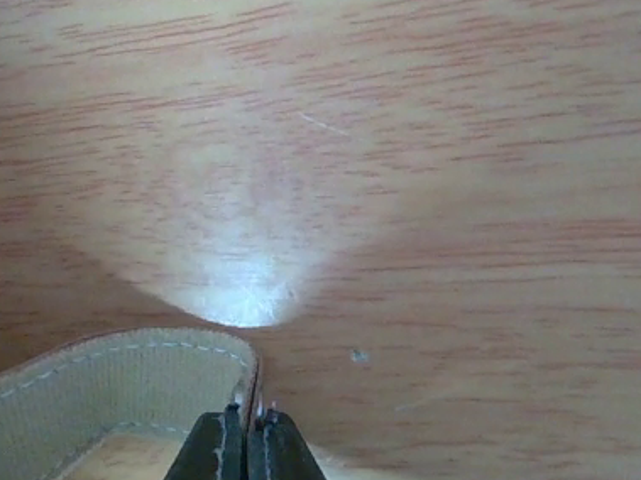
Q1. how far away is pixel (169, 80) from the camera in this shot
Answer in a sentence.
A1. The camera depth at pixel (169, 80) is 9.0 centimeters.

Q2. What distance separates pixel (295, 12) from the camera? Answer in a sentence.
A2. Pixel (295, 12) lies at roughly 8.4 centimeters from the camera.

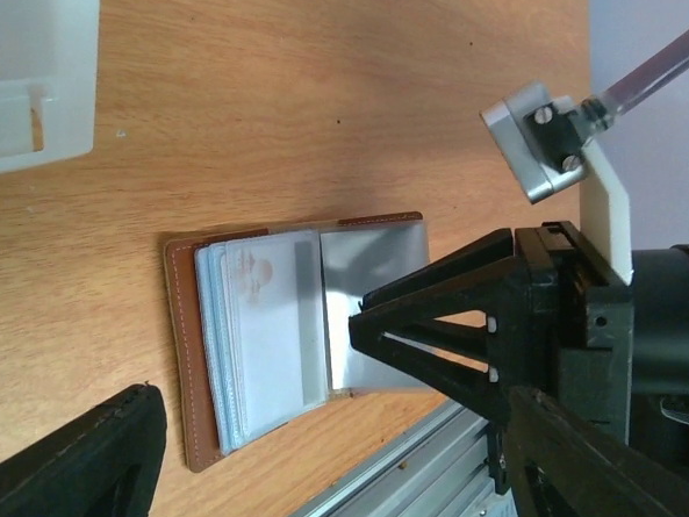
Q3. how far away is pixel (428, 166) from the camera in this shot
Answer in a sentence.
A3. The camera depth at pixel (428, 166) is 33.5 centimeters.

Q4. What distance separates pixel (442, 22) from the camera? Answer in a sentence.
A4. Pixel (442, 22) lies at roughly 34.4 centimeters from the camera.

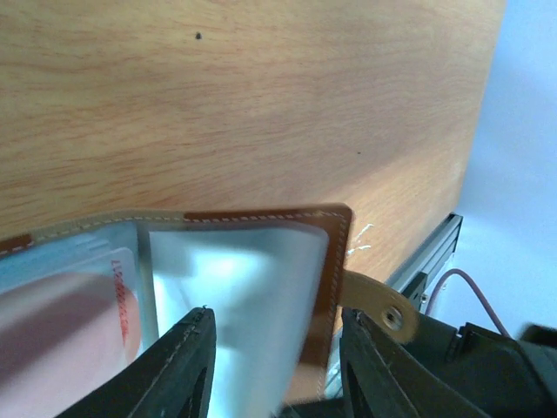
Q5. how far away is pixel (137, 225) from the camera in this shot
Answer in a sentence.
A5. The camera depth at pixel (137, 225) is 10.5 centimeters.

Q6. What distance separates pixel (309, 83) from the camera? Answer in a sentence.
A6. Pixel (309, 83) lies at roughly 16.5 centimeters from the camera.

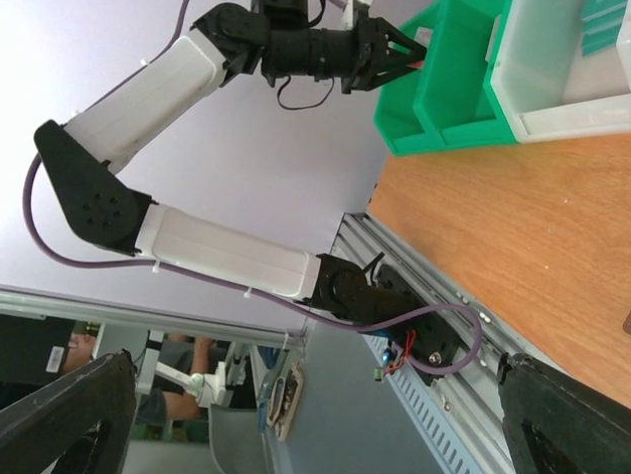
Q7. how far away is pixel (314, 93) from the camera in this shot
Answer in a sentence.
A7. The camera depth at pixel (314, 93) is 68.9 centimeters.

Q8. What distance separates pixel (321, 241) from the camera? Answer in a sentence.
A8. Pixel (321, 241) lies at roughly 81.0 centimeters from the camera.

